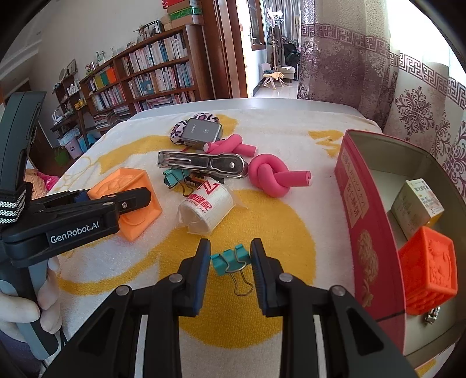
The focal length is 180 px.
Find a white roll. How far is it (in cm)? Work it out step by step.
Pixel: (204, 209)
Endpoints: (187, 225), (226, 188)
Apparent size = √((226 - 187)² + (225 - 188)²) = 54 px
Actual size ≈ 4.8 cm
Distance = focal length × actual size / apparent size = 180 × 4.8 / 54 = 16.0 cm
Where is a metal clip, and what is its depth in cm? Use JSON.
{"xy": [224, 164], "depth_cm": 17.6}
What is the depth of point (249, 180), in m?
0.211
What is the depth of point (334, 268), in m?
0.125
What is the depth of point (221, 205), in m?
0.157
